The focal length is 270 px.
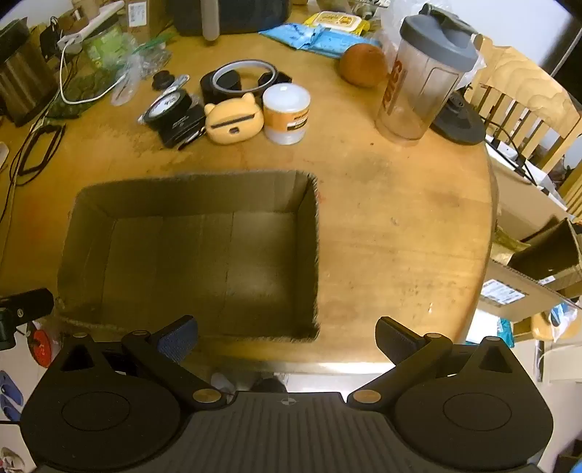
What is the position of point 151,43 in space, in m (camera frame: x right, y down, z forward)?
(-0.275, -0.421, 0.374)

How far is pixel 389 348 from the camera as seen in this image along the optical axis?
11.3cm

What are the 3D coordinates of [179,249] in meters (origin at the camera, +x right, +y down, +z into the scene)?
(-0.113, -0.003, 0.270)

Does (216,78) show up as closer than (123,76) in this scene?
Yes

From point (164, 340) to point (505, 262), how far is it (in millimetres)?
689

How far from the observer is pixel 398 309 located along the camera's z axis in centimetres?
26.5

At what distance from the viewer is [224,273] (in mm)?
264

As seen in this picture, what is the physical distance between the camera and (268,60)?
39.6 cm

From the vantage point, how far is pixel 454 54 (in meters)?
0.178

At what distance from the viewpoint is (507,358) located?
63 millimetres

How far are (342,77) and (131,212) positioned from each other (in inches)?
15.23

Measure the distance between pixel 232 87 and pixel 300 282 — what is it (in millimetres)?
271

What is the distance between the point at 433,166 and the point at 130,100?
494mm

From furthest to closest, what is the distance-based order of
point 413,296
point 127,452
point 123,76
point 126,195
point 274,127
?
1. point 123,76
2. point 274,127
3. point 413,296
4. point 126,195
5. point 127,452

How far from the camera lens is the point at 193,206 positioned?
0.871 feet

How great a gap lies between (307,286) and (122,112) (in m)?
0.410

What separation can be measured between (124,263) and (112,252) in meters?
0.024

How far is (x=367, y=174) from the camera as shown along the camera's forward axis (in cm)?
31.8

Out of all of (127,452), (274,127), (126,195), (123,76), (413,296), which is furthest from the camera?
(123,76)

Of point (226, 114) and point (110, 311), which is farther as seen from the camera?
point (226, 114)

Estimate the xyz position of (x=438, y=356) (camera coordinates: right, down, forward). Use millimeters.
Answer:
(48, 33, 73)

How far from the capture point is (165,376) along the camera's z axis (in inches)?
2.46

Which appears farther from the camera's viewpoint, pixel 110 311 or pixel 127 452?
pixel 110 311
